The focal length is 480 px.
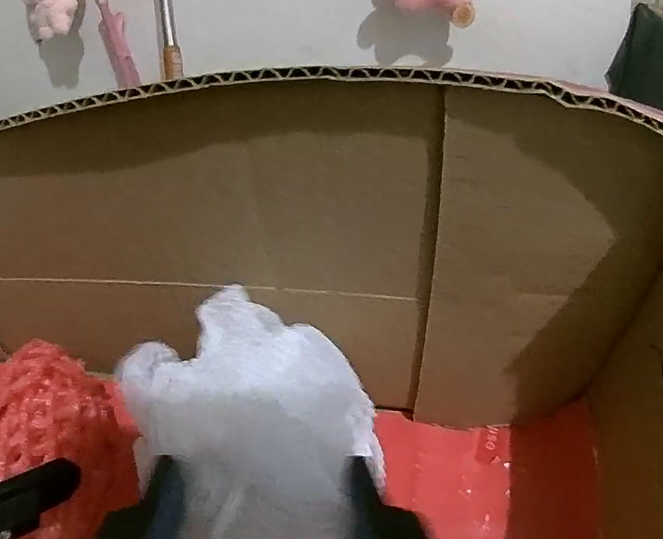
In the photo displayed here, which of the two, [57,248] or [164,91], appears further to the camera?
[57,248]

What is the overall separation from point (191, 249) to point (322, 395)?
0.059 metres

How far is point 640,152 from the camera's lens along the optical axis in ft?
0.301

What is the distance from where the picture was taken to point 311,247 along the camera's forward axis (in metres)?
0.132

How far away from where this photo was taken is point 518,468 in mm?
168

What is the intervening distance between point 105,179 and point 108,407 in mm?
93

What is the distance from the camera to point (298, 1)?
33.59 inches

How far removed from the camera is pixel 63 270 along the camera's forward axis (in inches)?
6.04

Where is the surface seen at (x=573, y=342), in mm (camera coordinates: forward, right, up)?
(139, 79, -20)

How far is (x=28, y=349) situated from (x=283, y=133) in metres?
0.129

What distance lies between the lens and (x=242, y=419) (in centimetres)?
11.2

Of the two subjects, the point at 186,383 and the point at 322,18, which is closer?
the point at 186,383

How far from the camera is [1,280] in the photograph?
16.3cm

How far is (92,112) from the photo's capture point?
107mm

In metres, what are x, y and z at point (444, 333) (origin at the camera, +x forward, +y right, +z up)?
(0.147, 0.036, -0.019)

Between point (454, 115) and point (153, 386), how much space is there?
0.327 feet

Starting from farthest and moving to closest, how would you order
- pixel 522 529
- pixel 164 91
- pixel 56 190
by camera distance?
pixel 522 529 > pixel 56 190 > pixel 164 91
